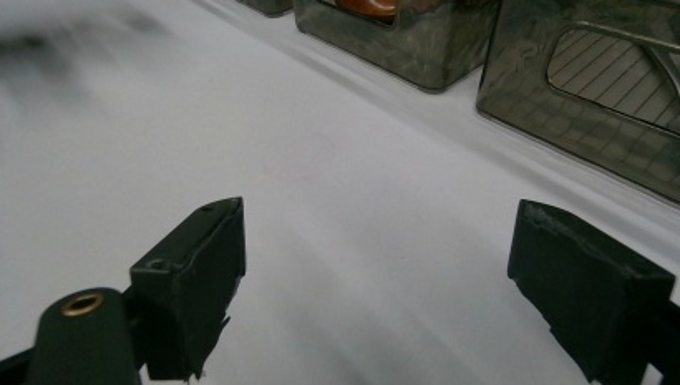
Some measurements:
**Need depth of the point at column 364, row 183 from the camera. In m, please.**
I'd say 0.18 m.

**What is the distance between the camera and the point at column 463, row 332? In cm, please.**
Estimated at 13 cm.

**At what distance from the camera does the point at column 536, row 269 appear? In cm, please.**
The camera is 9 cm from the point at column 536, row 269.

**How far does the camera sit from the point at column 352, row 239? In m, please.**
0.16 m.

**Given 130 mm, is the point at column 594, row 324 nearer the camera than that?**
yes

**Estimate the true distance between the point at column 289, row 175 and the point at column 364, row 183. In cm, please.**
4 cm

